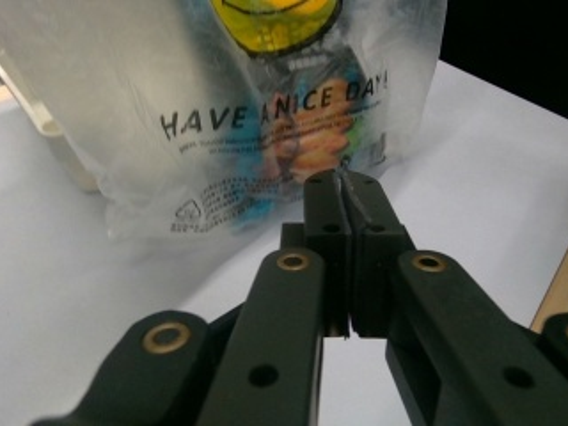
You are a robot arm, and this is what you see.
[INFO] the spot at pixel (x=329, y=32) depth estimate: 28 centimetres.
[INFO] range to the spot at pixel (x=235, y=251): 30 centimetres.
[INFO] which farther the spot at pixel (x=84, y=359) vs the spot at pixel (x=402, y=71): The spot at pixel (x=402, y=71).
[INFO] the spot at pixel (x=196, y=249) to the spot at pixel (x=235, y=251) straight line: 3 centimetres.
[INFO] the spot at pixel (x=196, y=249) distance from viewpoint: 30 centimetres.
